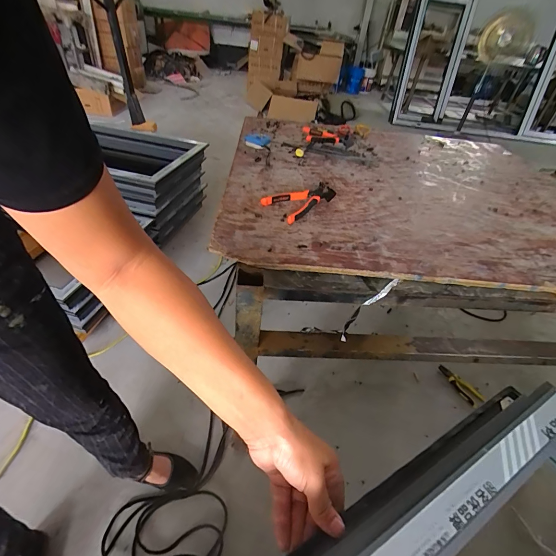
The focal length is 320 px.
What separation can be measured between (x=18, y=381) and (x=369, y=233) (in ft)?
2.209

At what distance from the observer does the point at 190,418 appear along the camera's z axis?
1071mm

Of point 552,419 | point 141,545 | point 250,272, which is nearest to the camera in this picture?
point 552,419

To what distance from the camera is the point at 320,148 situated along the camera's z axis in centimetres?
102.0

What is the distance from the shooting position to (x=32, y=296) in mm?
481

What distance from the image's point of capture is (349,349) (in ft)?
2.195

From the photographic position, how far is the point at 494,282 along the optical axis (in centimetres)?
58.9

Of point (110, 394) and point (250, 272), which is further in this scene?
point (110, 394)

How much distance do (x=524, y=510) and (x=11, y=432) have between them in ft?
5.141

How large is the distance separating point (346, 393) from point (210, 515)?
0.606 meters

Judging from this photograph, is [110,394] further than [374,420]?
No

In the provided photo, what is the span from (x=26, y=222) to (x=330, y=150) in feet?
2.999

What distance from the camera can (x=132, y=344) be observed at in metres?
1.269

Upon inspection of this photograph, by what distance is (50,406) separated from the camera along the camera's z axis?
0.567m

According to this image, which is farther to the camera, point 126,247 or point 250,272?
point 250,272

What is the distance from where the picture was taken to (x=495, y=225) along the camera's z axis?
749 mm

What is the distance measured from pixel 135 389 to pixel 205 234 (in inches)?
41.59

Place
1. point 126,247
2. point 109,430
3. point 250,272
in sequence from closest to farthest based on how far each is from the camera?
point 126,247
point 250,272
point 109,430

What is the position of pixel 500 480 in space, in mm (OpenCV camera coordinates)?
(204, 186, 292)

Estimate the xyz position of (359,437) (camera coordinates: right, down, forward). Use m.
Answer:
(0.282, 0.551, 1.101)

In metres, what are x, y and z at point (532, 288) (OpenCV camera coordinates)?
(0.473, 0.019, 0.591)

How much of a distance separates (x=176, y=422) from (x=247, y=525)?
38.2 centimetres

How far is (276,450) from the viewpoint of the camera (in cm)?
30.4
